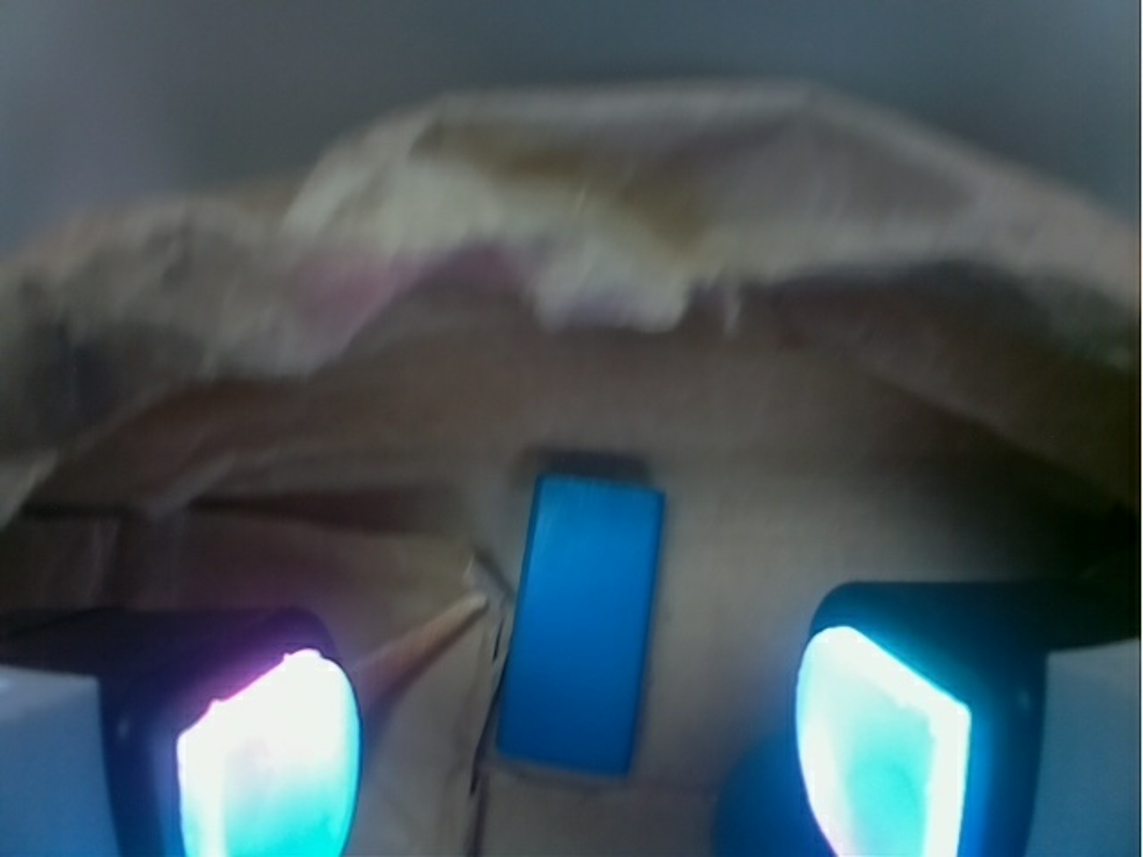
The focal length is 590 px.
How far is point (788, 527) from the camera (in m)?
0.138
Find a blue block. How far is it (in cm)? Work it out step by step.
Position in the image: (581, 618)
Edge pixels: (560, 770), (603, 478)
Span in the image = √((603 - 560)² + (770 - 478)²) = 295 px
Actual span ≈ 6.6 cm
Depth = focal length × actual span / span in the image = 590 × 6.6 / 295 = 13.2 cm
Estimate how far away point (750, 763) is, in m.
0.128
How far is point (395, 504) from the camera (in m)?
0.149
